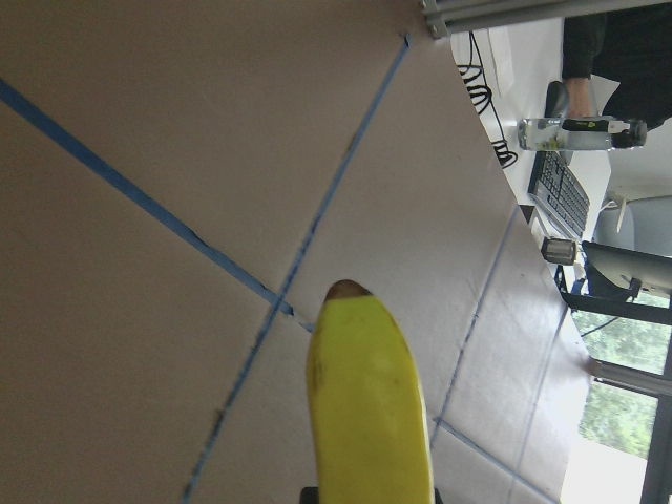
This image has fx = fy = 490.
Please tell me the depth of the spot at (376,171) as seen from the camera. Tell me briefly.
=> The spot at (376,171) sits 55.5 cm from the camera.
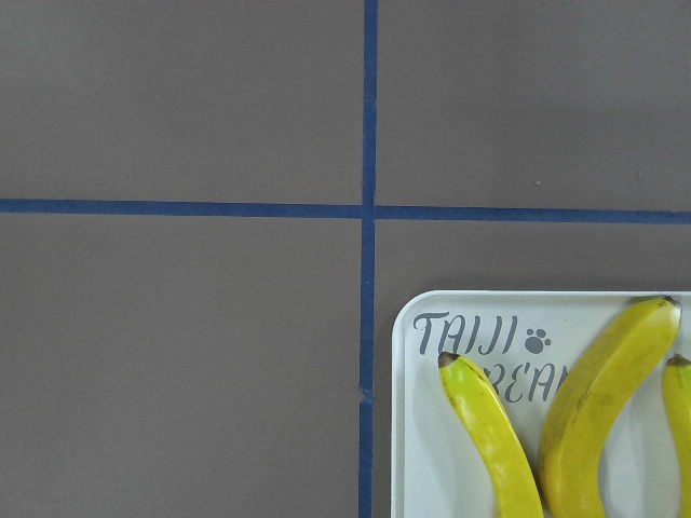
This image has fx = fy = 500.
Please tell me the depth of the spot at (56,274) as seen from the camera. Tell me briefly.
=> The spot at (56,274) sits 36.0 cm from the camera.
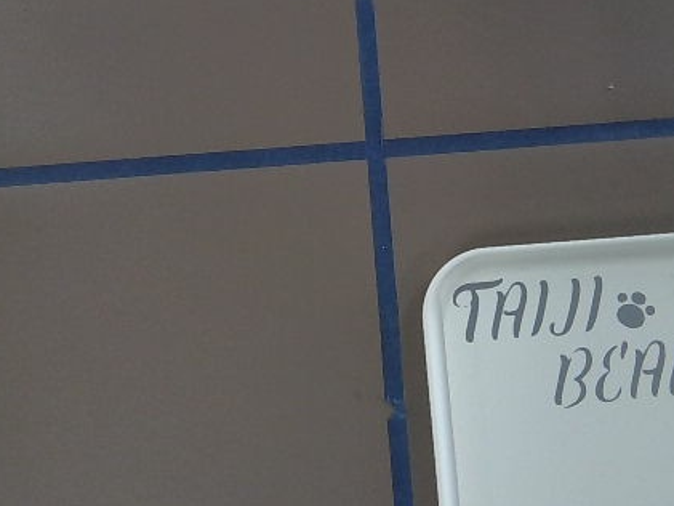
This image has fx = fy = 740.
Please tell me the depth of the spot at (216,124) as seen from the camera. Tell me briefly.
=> The spot at (216,124) sits 39.6 cm from the camera.
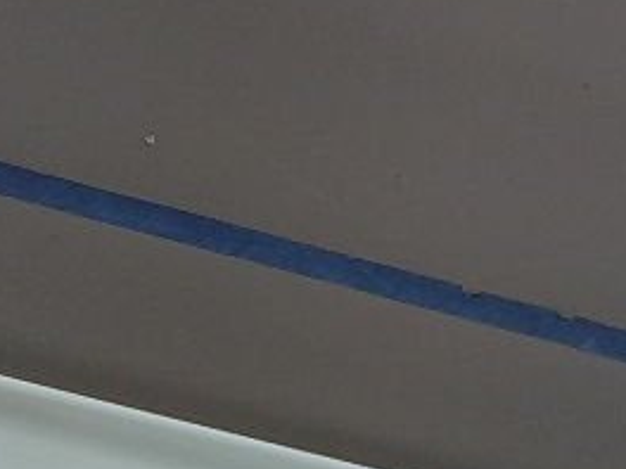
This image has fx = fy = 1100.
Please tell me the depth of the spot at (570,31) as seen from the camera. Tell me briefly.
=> The spot at (570,31) sits 36.4 cm from the camera.
